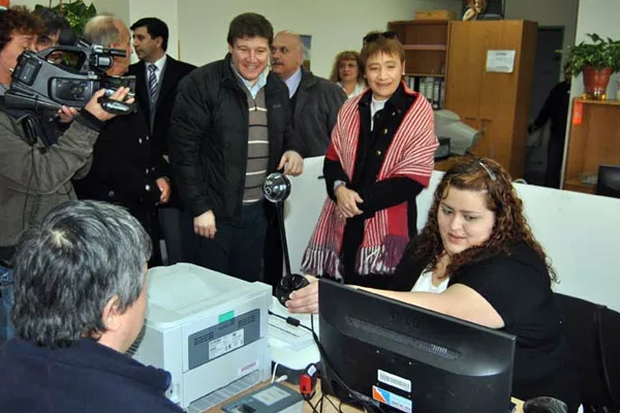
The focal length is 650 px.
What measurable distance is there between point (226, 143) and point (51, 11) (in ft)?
4.07

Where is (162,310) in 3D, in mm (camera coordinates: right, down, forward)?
(-345, 243, 1517)

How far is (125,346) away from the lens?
1.13 m

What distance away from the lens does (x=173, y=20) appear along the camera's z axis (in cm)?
446

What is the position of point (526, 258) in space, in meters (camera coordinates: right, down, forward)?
(0.55, 0.13, 1.65)

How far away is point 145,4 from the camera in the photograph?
4.23m

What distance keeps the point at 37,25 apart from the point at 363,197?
1.33m

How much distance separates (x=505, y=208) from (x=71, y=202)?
1114mm

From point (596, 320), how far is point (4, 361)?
146 centimetres

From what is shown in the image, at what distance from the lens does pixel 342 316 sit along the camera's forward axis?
4.46ft

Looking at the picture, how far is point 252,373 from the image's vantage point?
168cm

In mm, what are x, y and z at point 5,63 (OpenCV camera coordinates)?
(-1007, -474, 2145)

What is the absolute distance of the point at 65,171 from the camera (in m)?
2.11

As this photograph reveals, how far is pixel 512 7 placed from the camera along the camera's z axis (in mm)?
7887

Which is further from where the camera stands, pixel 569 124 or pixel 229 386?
pixel 569 124

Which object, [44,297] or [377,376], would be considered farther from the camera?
[377,376]

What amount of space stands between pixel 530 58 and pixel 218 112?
4855 millimetres

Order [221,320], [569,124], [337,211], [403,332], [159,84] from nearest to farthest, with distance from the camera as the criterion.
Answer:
[403,332] < [221,320] < [337,211] < [159,84] < [569,124]

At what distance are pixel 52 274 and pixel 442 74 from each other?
656 centimetres

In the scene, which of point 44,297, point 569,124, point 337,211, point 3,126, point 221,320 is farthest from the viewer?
point 569,124

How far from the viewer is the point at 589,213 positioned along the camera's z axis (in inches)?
103

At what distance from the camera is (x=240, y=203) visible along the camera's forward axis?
2771mm

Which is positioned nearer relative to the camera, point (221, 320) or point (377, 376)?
point (377, 376)
